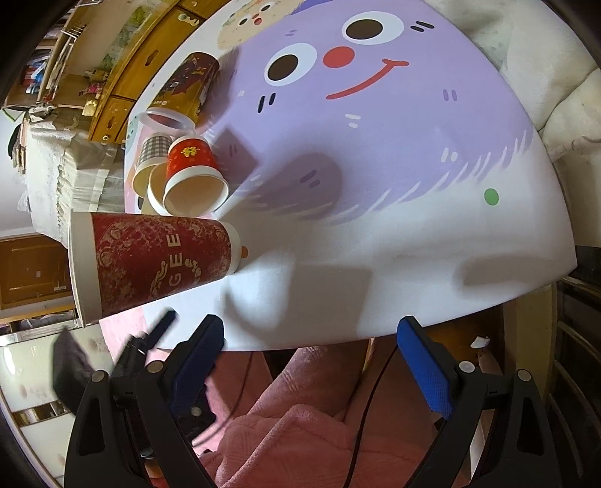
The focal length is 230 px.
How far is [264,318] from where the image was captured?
24.2 cm

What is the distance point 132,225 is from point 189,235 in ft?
0.177

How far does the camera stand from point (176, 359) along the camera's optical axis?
2.89 inches

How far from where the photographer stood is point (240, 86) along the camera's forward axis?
0.231m

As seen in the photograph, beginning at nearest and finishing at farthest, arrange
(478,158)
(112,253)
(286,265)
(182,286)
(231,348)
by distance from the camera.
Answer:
1. (112,253)
2. (478,158)
3. (182,286)
4. (286,265)
5. (231,348)

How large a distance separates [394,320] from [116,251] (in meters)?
0.216

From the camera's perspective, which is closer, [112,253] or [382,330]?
[112,253]

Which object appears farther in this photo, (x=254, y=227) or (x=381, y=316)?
(x=254, y=227)

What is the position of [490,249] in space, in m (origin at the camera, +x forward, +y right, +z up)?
(0.138, 0.138, 0.006)

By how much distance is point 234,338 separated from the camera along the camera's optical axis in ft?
0.883

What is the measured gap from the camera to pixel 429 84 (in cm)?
13.9

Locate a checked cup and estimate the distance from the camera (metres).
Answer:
(147,161), 0.235 metres

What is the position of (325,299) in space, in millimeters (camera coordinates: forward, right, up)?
(206, 13, -37)

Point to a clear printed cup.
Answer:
(180, 94)

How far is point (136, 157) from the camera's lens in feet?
1.277

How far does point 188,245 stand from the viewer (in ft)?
0.570

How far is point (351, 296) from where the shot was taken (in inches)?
7.68

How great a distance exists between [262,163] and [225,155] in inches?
2.53

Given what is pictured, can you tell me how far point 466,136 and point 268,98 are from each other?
206 mm

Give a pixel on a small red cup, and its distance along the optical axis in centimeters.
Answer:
(193,177), 19.5 centimeters

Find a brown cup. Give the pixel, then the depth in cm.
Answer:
[156,190], 21.8 cm
